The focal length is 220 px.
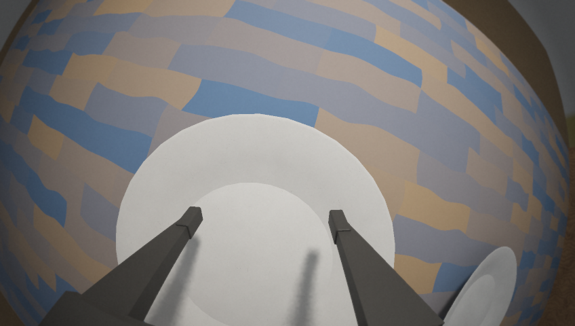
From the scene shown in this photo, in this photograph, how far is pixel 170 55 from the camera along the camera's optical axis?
0.183 metres

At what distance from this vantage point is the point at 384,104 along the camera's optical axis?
0.198 metres

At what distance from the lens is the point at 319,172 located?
17.0 cm

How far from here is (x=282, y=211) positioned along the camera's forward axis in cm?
17.2

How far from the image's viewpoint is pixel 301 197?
0.175 meters

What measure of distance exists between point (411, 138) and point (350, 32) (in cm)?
13.6

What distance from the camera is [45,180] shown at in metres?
0.149

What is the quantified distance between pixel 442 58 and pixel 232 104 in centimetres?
28.3

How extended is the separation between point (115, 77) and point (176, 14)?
10.2 cm

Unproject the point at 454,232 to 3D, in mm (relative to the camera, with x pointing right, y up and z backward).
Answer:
(196, -82, -191)

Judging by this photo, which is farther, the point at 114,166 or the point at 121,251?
the point at 114,166

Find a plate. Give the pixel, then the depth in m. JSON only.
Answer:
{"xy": [253, 223], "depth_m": 0.169}

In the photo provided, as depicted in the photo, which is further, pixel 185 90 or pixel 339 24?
pixel 339 24

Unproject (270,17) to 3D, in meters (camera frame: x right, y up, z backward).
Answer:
(-0.019, 0.158, -0.199)

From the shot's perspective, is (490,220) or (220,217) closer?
(220,217)

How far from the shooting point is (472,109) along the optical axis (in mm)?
216

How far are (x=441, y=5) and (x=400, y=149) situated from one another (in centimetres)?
31.7

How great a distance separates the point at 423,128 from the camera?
7.89 inches
